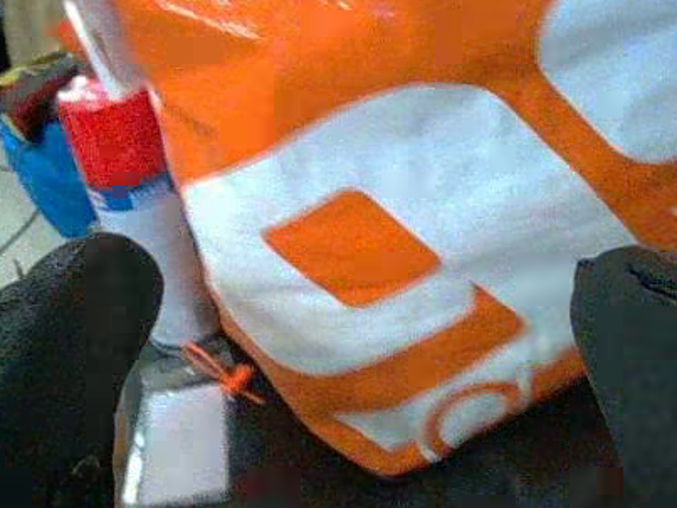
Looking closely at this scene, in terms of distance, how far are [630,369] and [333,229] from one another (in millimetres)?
220

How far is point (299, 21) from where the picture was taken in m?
0.257

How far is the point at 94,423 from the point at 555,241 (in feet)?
0.931

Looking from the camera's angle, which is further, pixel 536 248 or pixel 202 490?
pixel 202 490

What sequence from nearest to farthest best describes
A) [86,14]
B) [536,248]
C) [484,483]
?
[86,14] < [536,248] < [484,483]

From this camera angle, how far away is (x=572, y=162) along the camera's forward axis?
30.8 centimetres

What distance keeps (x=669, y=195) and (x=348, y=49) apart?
0.612ft

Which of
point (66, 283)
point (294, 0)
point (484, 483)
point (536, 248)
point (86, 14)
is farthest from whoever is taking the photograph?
point (484, 483)

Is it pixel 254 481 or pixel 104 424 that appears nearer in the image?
pixel 104 424

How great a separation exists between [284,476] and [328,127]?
0.737ft

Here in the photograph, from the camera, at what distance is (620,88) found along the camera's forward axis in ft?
0.964

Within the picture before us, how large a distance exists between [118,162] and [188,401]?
0.165m

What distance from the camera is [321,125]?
0.277 meters

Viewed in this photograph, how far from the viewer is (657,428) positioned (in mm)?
81

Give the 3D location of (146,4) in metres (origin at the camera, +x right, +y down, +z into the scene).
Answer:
(-0.078, -0.102, 0.271)

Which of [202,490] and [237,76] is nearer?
[237,76]

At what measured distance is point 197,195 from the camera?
0.326m

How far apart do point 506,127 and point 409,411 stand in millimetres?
160

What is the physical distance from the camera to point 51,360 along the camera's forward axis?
0.229 feet

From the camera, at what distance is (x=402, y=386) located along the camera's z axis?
35.5cm

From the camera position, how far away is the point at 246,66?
269 millimetres

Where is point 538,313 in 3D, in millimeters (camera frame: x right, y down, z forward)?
(100, 30, 350)

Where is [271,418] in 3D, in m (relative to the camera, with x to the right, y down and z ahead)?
(-0.043, 0.104, 0.437)
